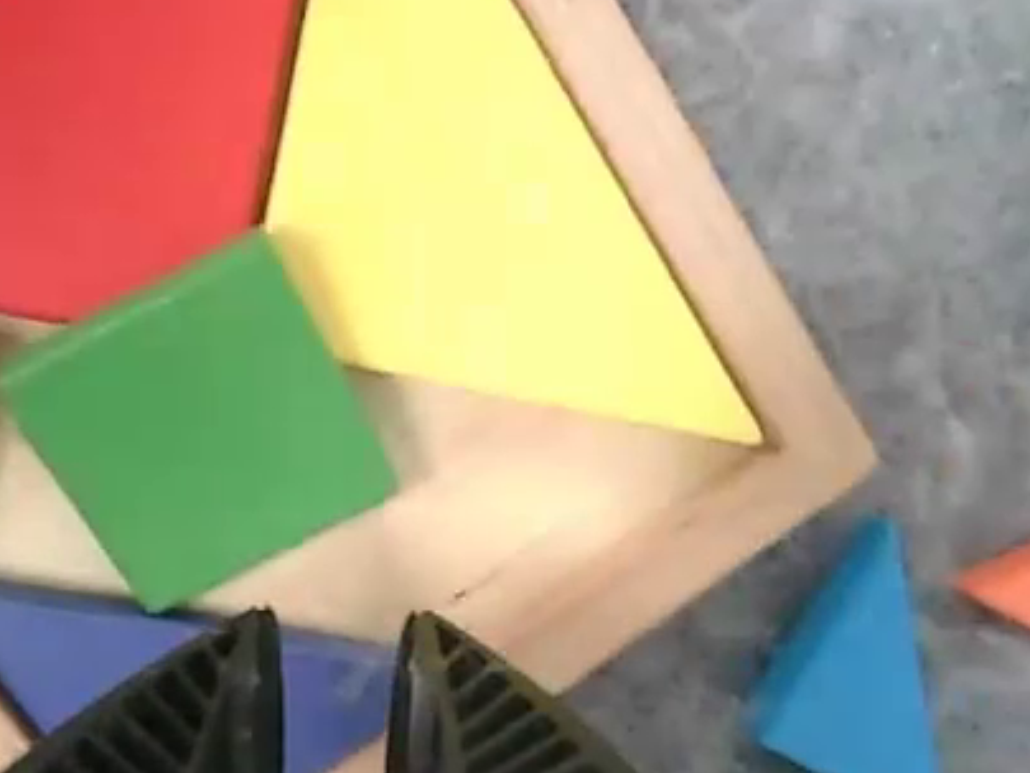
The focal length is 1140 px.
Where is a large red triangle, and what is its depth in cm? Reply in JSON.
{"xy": [67, 113], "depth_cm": 13.2}
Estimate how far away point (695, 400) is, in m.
0.15
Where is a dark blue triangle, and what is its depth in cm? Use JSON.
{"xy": [77, 634], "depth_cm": 14.2}
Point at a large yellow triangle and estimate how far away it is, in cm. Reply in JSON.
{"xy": [471, 191], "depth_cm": 14.0}
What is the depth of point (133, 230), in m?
0.14
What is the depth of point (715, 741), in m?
0.17
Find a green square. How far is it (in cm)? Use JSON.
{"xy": [197, 420], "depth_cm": 13.6}
